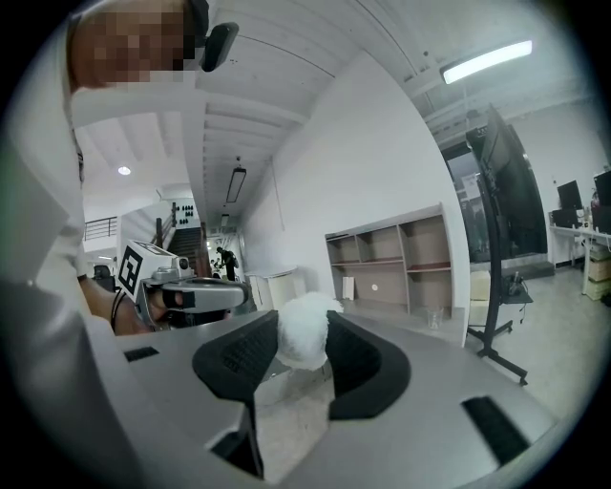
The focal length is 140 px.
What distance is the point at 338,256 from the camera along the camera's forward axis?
129.0 cm

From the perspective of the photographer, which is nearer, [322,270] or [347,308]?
[347,308]

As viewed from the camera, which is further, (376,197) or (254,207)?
(254,207)

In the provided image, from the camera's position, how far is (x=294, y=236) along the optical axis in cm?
195.8

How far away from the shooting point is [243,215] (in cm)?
421.7

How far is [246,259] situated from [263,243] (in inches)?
76.30

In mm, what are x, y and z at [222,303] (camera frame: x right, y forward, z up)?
(-100, 151, -75)

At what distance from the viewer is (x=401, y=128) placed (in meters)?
0.708

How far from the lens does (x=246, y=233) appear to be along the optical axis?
13.546 ft

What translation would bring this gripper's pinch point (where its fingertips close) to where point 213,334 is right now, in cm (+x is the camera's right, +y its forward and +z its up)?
(-3.8, -5.1, 0.7)

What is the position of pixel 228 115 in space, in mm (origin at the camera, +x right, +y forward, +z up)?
(-938, 1283, 1523)

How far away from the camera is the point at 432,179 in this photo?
25.20 inches

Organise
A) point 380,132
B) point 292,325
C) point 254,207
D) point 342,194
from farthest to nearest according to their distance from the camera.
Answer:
point 254,207
point 342,194
point 380,132
point 292,325

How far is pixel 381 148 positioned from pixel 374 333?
118.1cm

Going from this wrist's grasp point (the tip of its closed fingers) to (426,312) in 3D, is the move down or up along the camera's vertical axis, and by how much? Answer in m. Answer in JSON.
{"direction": "down", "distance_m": 0.373}

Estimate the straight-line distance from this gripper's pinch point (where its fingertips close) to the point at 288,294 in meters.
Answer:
1.573

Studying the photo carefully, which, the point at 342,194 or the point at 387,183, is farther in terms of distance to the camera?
the point at 342,194

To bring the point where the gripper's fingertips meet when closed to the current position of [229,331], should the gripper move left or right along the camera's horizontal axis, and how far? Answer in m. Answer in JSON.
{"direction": "left", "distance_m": 0.032}

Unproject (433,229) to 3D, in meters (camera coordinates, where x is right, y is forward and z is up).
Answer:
(0.742, 0.676, 0.065)

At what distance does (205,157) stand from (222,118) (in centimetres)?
81.3

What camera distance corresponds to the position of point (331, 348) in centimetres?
8.8

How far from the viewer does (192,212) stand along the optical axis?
4990mm

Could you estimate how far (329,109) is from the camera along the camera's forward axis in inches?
45.48

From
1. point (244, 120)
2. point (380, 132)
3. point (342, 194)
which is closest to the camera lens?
point (380, 132)

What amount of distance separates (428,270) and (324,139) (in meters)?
1.441

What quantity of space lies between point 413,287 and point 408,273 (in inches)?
5.22

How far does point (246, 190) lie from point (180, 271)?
356.1 cm
